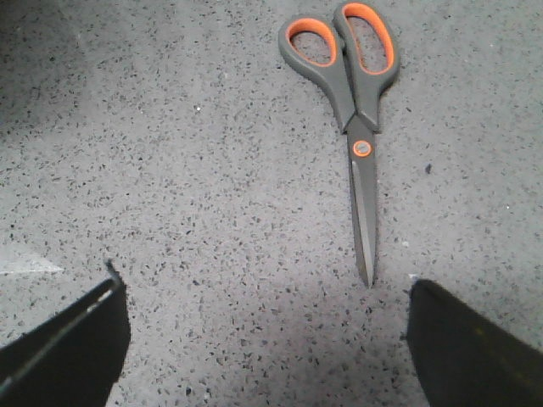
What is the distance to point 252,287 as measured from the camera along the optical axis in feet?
0.714

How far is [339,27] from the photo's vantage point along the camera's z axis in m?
0.289

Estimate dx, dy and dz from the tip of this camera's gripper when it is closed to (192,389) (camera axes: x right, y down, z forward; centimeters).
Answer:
(-3.9, 6.0, 7.9)

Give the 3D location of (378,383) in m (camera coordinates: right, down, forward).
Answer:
(0.050, 0.091, 0.201)

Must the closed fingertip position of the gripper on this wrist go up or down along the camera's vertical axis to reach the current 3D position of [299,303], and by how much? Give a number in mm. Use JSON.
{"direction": "down", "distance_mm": 25}

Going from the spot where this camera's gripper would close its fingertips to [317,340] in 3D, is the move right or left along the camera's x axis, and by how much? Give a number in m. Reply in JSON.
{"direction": "right", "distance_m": 0.021}

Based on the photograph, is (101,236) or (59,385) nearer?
(59,385)

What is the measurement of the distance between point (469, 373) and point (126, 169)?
208 millimetres

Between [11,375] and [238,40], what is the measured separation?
0.848ft

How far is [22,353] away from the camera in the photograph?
7.8cm

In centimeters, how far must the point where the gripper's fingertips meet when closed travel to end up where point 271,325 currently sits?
9.9

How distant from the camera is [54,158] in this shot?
0.244m

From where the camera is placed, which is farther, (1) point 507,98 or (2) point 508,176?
(1) point 507,98

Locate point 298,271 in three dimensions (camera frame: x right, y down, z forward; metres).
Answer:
(0.013, 0.041, 0.222)

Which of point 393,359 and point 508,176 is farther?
point 508,176

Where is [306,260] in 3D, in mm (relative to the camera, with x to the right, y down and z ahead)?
(17, 36, 225)

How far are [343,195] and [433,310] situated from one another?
144 millimetres

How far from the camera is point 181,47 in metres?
0.284

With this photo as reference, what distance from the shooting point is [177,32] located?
289mm

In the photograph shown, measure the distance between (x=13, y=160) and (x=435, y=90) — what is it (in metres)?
0.265

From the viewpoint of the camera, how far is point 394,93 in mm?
275

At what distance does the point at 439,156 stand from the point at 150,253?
17.9cm

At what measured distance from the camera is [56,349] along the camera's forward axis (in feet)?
0.264

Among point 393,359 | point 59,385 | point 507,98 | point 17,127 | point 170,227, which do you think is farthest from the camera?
point 507,98

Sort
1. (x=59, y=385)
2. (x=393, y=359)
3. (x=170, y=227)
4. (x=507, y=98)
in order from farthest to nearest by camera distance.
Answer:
(x=507, y=98) → (x=170, y=227) → (x=393, y=359) → (x=59, y=385)

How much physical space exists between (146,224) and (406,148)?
16.1cm

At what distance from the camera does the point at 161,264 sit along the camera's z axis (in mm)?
221
